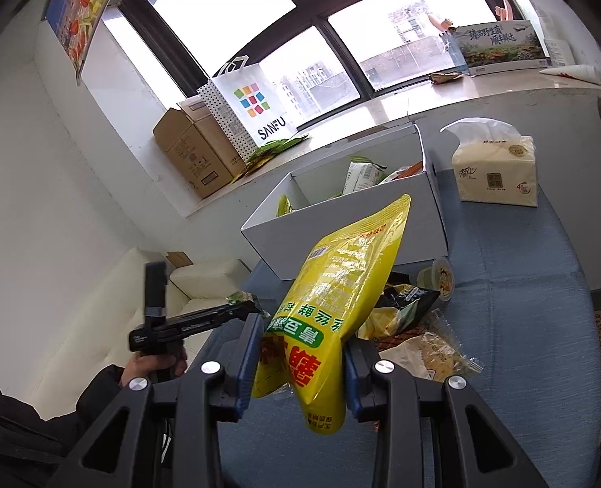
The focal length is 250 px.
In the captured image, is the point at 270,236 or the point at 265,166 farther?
the point at 265,166

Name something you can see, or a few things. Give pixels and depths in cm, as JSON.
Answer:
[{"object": "white box", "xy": [306, 228], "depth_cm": 33.4}, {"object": "white bag", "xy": [251, 104], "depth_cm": 88.3}, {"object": "tissue pack", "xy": [496, 172], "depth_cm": 24.9}, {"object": "jelly cup", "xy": [439, 281], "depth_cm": 22.9}, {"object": "big yellow snack bag", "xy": [335, 300], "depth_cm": 10.1}]

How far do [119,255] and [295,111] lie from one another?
1.226m

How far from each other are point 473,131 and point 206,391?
0.404 m

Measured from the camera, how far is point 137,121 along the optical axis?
81.2 cm

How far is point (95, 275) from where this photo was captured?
0.993 metres

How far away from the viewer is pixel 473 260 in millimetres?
244

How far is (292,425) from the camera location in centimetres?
21.1

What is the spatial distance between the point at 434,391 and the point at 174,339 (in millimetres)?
280

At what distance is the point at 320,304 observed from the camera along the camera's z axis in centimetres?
10.3

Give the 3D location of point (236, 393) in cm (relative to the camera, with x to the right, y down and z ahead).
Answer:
(-2.0, 4.6, 6.5)

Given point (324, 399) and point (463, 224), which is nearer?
point (324, 399)

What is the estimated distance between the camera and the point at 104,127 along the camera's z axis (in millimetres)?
743

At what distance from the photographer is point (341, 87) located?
35.38 inches

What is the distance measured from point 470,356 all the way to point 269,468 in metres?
0.228

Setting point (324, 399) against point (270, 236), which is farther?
point (270, 236)

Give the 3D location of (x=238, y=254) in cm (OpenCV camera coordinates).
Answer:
(-25.0, 4.2, 97.3)

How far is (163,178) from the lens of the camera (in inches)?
35.83
